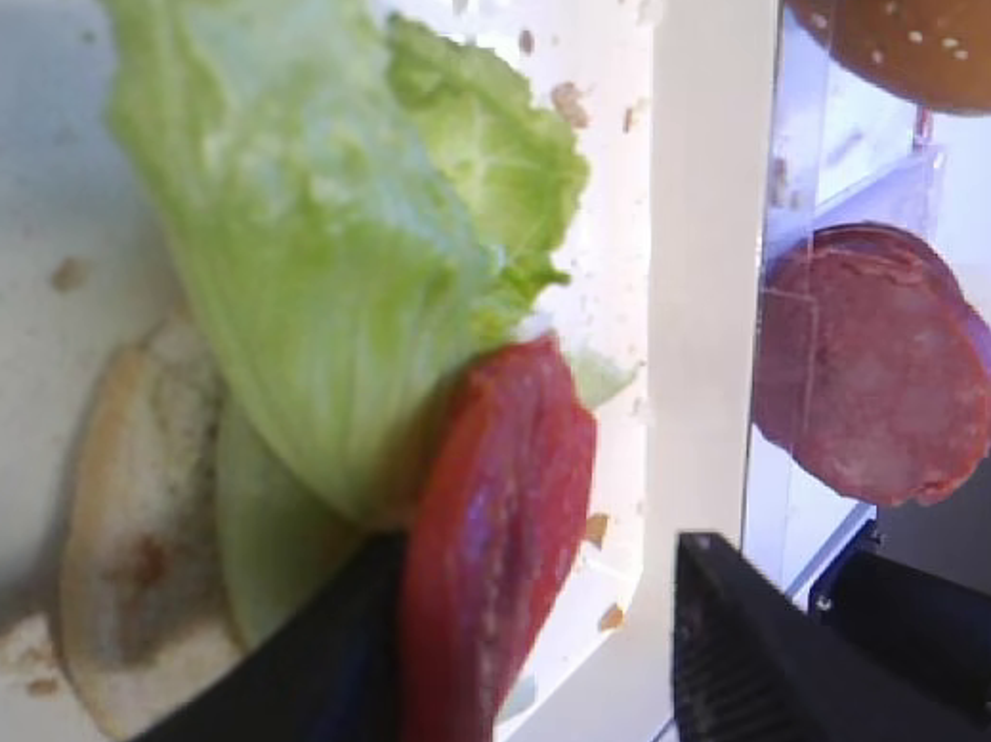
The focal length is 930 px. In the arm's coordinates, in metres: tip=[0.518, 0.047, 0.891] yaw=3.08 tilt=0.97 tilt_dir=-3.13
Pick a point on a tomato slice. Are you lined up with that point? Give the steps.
Tomato slice: at (499, 523)
Where the gripper would land if lowered straight down: (287, 507)
Offset right in the picture ≈ -0.008 m, ignoring height (the point only appears right of the landing spot because of the viewpoint)
Offset up in the picture ≈ 0.013 m
Picture right, in the arm's axes = (cos(yaw), sin(yaw)) = (cos(3.08), sin(3.08)) = (-0.998, 0.062)
Picture up, in the arm's axes = (-sin(yaw), cos(yaw)) = (-0.062, -0.998)
Move = offset right × picture right + offset up × picture up = -0.008 × (-0.998, 0.062) + 0.013 × (-0.062, -0.998) = (0.007, -0.013) m
New position = tip + move = (0.518, 0.047) + (0.007, -0.013) = (0.525, 0.034) m
Distance to move = √(0.007² + (-0.013)²) = 0.015 m
Lined up (within 0.02 m)? 0.015 < 0.02, so yes
